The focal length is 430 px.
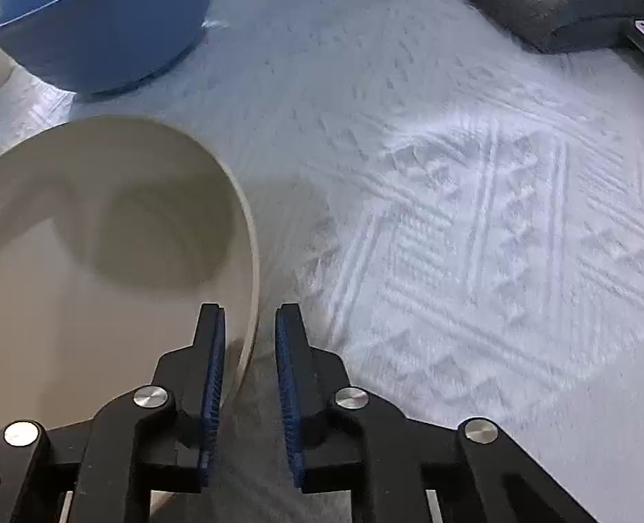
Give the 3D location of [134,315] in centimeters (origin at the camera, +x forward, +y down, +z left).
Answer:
(14.4, 2.1, 6.7)

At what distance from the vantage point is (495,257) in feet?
0.47

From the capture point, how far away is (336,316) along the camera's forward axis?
141mm

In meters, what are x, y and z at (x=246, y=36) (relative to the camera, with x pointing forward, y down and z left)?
(0.238, -0.142, 0.045)

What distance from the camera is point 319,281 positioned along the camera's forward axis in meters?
0.15

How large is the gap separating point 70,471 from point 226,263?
9.1cm

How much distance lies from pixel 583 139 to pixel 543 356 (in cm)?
10.3

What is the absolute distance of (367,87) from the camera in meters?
0.20

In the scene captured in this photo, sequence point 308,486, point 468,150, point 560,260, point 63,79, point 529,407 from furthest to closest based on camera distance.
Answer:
1. point 63,79
2. point 468,150
3. point 560,260
4. point 529,407
5. point 308,486

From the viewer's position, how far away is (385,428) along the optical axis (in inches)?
2.97

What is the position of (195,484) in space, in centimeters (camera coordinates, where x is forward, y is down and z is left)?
(6.8, 4.1, 2.1)

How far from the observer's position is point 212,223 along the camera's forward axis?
149 millimetres

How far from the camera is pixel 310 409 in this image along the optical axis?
79mm

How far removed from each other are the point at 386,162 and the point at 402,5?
13.9 cm

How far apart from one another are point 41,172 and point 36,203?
0.053ft

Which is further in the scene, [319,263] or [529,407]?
[319,263]

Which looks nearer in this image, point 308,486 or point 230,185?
point 308,486

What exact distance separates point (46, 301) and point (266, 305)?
95 millimetres

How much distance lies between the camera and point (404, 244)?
0.15m

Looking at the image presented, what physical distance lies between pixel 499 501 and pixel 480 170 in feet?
0.43

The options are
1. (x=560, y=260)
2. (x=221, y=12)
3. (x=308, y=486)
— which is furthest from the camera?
(x=221, y=12)

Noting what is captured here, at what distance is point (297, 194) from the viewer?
16.8cm

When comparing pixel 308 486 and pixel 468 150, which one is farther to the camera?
pixel 468 150
